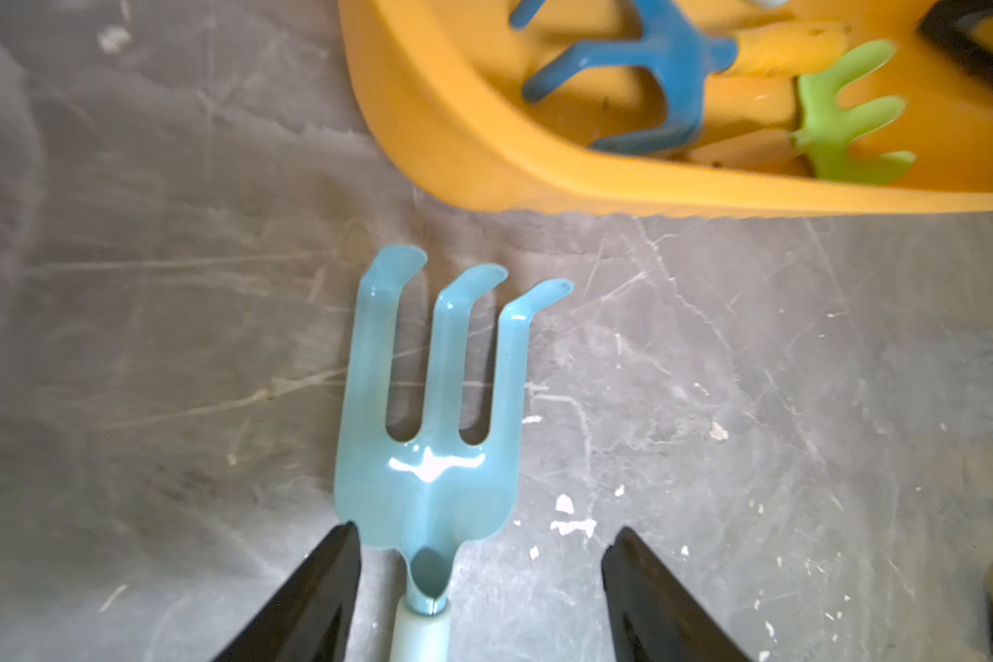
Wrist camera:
Does reaching the light blue three-tined hand rake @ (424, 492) mean moving the hand left or right?
=> Left
Along the direction of approach, how far does the light blue three-tined hand rake lie ahead of the tips? Measure in cm. A rough figure will do.
=> 3 centimetres
